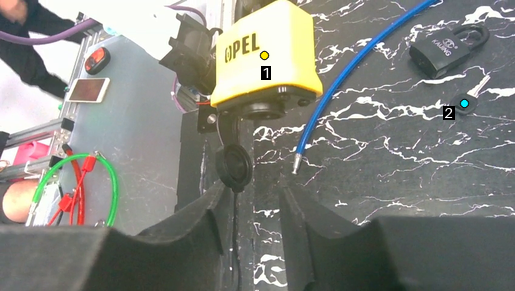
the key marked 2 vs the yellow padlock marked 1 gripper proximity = the yellow padlock
